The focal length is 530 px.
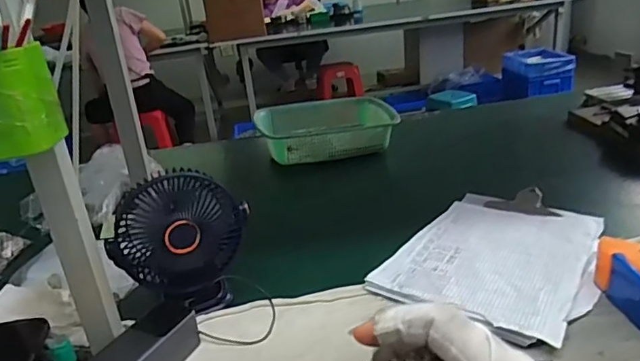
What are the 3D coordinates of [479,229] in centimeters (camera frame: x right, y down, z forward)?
(23.6, 7.2, 78.6)

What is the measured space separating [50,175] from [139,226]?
164 mm

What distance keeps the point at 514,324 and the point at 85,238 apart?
1.500 feet

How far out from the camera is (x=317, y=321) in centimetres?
64.0

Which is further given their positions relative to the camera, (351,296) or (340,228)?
(340,228)

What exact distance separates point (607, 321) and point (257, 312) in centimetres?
40.7

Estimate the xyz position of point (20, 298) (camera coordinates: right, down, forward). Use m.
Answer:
(-0.408, 0.160, 0.724)

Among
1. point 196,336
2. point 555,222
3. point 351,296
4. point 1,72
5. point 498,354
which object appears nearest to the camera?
point 498,354

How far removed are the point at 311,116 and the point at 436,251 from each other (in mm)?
668

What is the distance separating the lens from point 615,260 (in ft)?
2.030

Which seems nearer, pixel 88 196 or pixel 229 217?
pixel 229 217

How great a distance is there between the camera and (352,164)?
122.5cm

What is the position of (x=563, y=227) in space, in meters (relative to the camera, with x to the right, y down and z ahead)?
(0.355, 0.068, 0.773)

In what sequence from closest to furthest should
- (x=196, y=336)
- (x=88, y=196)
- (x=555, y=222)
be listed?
(x=196, y=336) → (x=555, y=222) → (x=88, y=196)

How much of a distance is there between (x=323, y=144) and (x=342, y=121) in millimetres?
215

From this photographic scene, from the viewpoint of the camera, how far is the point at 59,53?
2.799 ft

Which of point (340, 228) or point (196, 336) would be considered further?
point (340, 228)

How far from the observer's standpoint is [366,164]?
1.222 metres

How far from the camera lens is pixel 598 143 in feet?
3.801

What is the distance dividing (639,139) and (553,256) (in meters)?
0.505

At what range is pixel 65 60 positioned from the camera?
2.817ft

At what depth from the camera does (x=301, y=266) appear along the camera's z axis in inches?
49.52

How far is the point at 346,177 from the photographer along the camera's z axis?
1.234 metres
